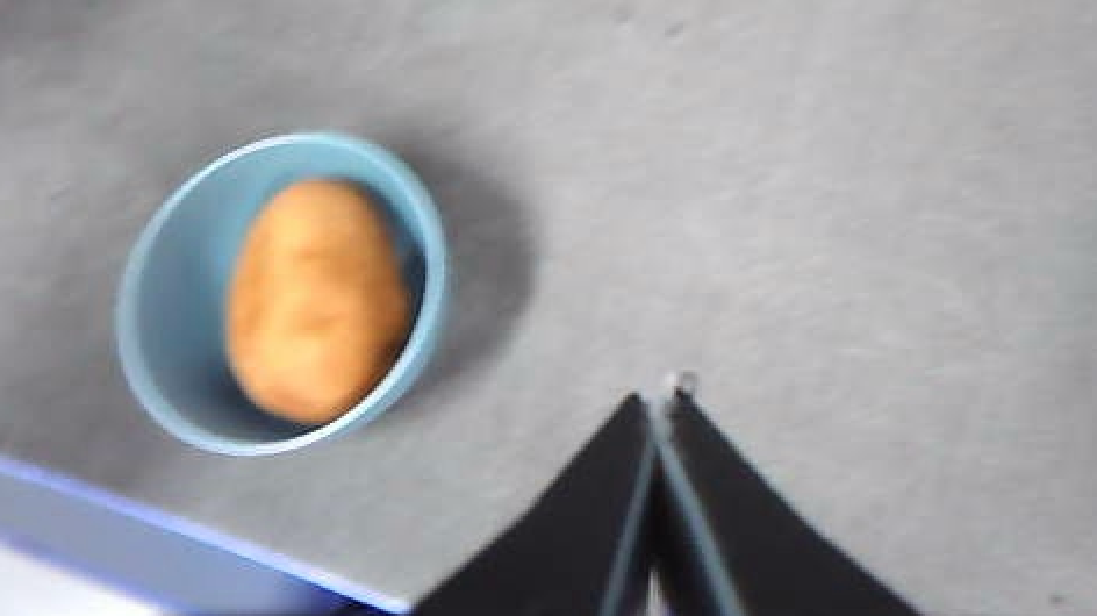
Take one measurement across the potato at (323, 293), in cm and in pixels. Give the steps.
Actual size ≈ 9.4 cm
Edge pixels: (289, 419), (353, 184)
Size in pixels = √((353 − 289)² + (419 − 184)²) = 244 px
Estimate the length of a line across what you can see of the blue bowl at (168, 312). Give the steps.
Actual size ≈ 12.3 cm
Edge pixels: (119, 347), (443, 239)
Size in pixels = √((443 − 119)² + (347 − 239)²) = 342 px
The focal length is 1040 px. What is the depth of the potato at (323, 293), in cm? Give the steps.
Depth = focal length × actual size ÷ size in pixels = 1040 × 9.4 ÷ 244 = 40.1 cm
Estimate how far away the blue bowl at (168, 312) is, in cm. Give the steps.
Depth = focal length × actual size ÷ size in pixels = 1040 × 12.3 ÷ 342 = 37.4 cm
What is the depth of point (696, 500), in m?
0.10
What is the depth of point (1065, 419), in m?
0.39
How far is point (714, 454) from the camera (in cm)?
11.2
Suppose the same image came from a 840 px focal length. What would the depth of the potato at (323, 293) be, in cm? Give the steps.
Depth = focal length × actual size ÷ size in pixels = 840 × 9.4 ÷ 244 = 32.4 cm
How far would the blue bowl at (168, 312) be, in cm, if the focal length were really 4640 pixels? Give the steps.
Depth = focal length × actual size ÷ size in pixels = 4640 × 12.3 ÷ 342 = 166.9 cm
